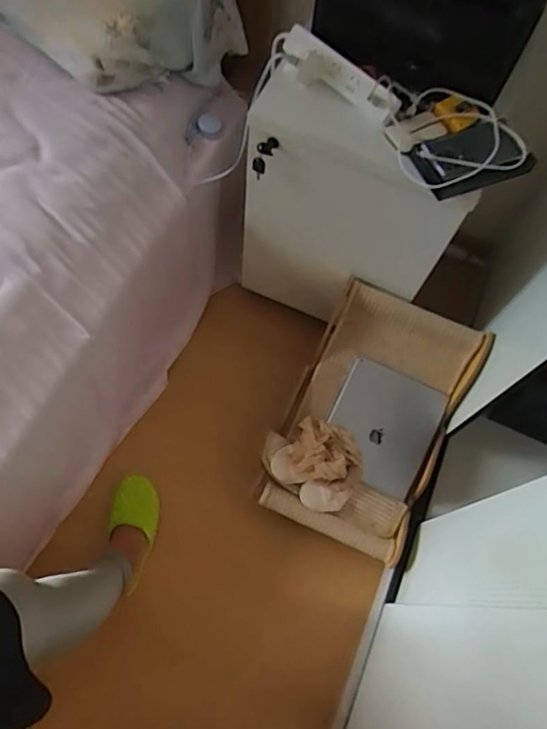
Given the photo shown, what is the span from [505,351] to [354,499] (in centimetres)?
44.1

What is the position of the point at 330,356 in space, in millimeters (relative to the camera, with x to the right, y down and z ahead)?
(128, -17, 1183)

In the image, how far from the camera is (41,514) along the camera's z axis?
1.11 m

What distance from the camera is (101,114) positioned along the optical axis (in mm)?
1018

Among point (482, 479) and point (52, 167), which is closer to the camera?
point (52, 167)

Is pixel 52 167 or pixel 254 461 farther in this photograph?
pixel 254 461

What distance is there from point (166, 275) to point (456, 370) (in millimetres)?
646

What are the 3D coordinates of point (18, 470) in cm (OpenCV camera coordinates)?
(-51.7, 21.6, 106.6)

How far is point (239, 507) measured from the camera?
48.31 inches

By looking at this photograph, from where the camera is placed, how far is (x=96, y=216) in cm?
97.0

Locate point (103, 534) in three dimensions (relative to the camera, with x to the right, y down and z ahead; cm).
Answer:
(-38.4, 38.4, 118.7)

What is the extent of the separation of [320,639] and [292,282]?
77.5 centimetres

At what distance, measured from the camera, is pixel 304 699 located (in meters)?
1.06

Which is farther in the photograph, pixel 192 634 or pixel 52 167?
pixel 192 634

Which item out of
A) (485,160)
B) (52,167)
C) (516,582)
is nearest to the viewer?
(516,582)

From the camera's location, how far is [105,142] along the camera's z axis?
1030 millimetres

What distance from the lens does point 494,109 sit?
882 millimetres

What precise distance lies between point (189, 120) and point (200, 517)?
0.86 meters

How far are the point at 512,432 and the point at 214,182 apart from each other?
828 mm

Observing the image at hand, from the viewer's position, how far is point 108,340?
3.472 feet

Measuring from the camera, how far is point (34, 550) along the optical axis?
1.12 meters

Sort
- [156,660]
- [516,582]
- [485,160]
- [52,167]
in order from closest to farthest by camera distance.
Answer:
[516,582]
[485,160]
[52,167]
[156,660]

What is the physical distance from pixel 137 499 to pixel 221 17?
38.05 inches
